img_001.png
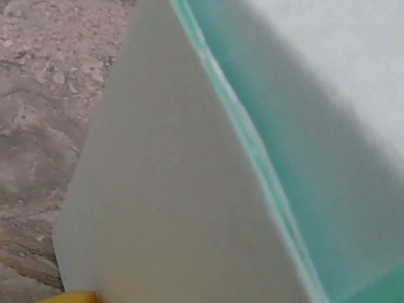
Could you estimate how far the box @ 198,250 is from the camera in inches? Along the camera's viewing axis, the box @ 198,250 is 2.3 inches out.
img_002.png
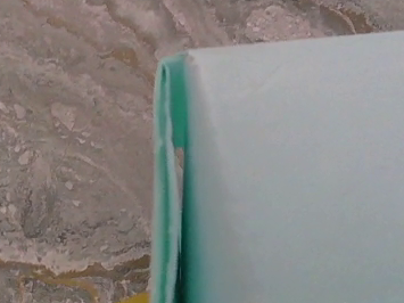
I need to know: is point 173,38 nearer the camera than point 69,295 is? Nope.
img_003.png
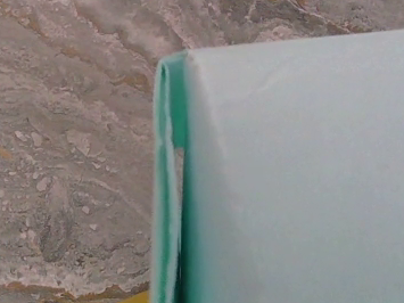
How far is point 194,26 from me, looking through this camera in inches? Point 194,26 is at a depth of 7.7 inches.
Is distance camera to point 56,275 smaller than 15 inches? Yep.
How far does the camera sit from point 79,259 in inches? The camera's distance to point 79,259 comes out to 6.4 inches.
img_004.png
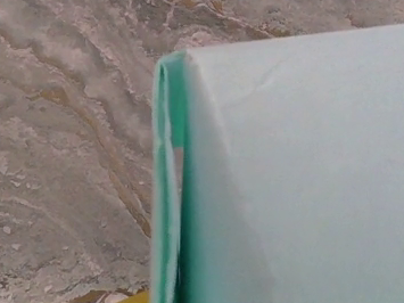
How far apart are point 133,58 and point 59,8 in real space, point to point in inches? Measured in 3D, the distance from point 133,58 to point 59,8 is 1.5 inches.
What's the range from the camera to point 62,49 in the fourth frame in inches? Measured from the camera, point 62,49 in the fourth frame is 7.1 inches away.
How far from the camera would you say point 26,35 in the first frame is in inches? The range from the camera to point 26,35 in the first frame is 5.6 inches.
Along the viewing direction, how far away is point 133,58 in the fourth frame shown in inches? The estimated depth of point 133,58 in the fourth frame shown from the camera is 7.6 inches.
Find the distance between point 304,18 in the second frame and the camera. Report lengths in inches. Relative to the camera, point 304,18 in the second frame sits at a depth of 8.3 inches.
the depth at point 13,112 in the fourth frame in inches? The distance between the lens and point 13,112 in the fourth frame is 6.6 inches.
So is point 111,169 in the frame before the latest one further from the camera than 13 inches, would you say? Nope.
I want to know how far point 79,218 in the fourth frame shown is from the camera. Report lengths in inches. Point 79,218 in the fourth frame shown lies at roughly 6.7 inches from the camera.
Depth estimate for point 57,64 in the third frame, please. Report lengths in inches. Point 57,64 in the third frame lies at roughly 6.8 inches from the camera.
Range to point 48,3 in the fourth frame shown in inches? Point 48,3 in the fourth frame shown appears at a camera distance of 7.2 inches.
